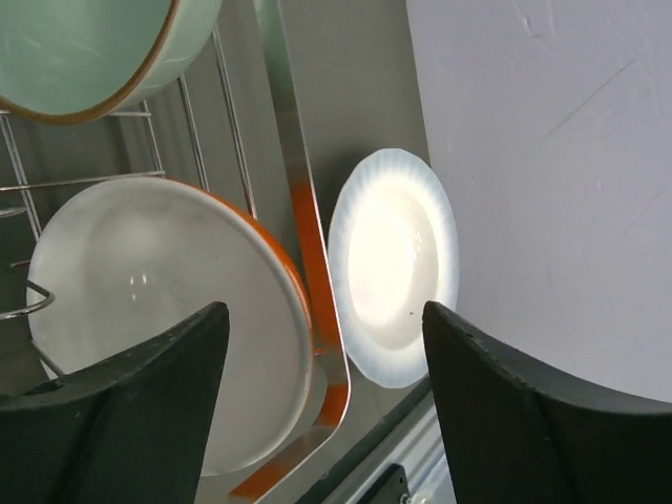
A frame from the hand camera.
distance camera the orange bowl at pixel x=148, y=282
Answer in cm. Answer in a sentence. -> The orange bowl at pixel x=148, y=282 lies at roughly 18 cm from the camera.
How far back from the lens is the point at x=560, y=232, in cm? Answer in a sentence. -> The point at x=560, y=232 appears at a camera distance of 46 cm.
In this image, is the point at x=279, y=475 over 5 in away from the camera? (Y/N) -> Y
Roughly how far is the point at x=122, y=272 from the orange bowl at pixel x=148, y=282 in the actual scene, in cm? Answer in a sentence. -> A string stretched from the point at x=122, y=272 to the orange bowl at pixel x=148, y=282 would measure 1 cm.
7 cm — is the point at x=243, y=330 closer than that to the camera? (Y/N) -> N
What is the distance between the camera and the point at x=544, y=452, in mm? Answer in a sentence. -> The camera sees the point at x=544, y=452 at a depth of 66 mm.
